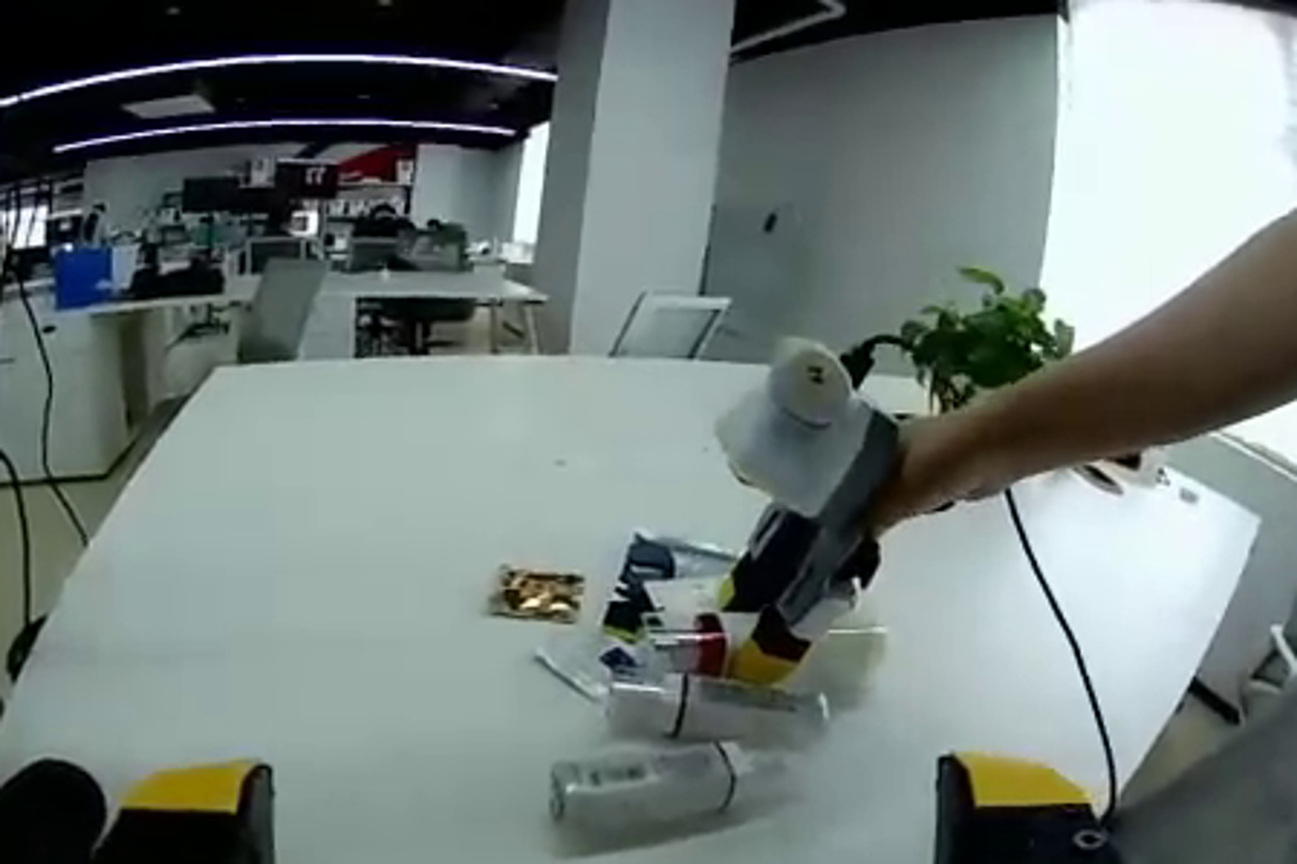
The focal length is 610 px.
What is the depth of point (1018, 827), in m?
0.070
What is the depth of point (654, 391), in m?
1.047
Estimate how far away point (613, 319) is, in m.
3.110
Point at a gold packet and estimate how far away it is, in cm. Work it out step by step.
Location: (532, 593)
Edge pixels: (496, 589), (579, 600)
Size in the image = √((579 - 496)² + (600 - 589)²) = 84 px
Physical size ≈ 6.1 cm
Distance from the camera = focal length · physical size / size in the image = 610 · 6.1 / 84 = 44.3 cm
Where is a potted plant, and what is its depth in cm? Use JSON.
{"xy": [983, 348], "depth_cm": 93.1}
